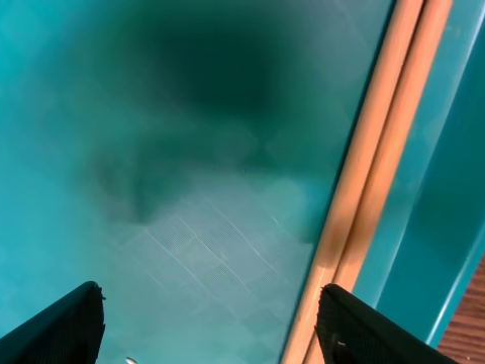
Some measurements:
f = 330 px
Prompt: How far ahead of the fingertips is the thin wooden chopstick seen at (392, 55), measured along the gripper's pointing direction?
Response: 0.8 inches.

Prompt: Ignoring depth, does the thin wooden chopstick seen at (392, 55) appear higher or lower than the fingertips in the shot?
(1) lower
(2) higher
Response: 2

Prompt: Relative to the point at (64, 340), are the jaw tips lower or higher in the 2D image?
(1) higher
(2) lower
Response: 1

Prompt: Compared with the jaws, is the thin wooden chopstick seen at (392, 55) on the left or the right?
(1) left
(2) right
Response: 2

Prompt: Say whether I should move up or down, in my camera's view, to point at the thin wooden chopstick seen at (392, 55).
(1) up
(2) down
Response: 1

